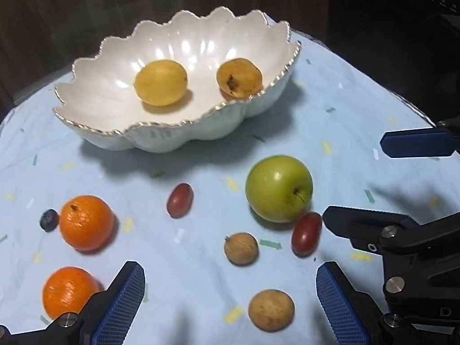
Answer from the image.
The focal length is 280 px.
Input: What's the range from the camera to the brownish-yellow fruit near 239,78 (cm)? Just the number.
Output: 26.0
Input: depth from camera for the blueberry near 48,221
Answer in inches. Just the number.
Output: 8.4
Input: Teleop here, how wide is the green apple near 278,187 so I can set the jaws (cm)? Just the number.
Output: 4.8
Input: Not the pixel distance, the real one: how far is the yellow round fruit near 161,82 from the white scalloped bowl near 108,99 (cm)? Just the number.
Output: 10.1
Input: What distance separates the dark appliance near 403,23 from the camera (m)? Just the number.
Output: 0.450
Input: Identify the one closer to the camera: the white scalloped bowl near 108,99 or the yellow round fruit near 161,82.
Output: yellow round fruit
